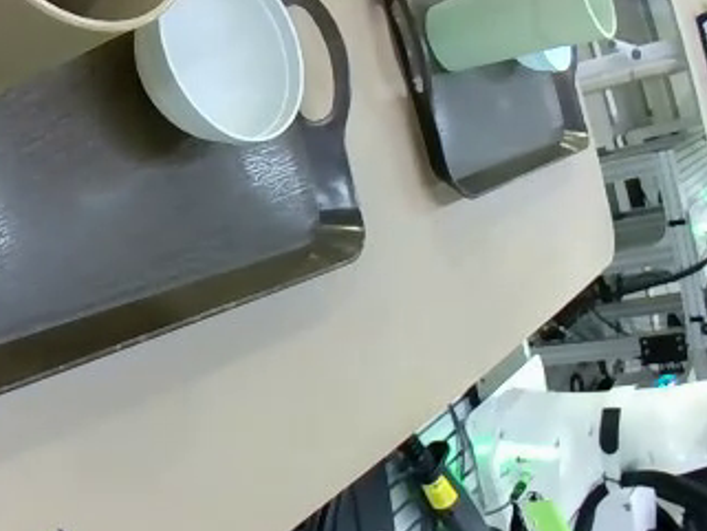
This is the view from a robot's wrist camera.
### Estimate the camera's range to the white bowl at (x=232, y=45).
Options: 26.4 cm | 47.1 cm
47.1 cm

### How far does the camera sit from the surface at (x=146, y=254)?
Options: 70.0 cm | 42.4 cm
42.4 cm

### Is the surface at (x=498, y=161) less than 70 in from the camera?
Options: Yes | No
Yes

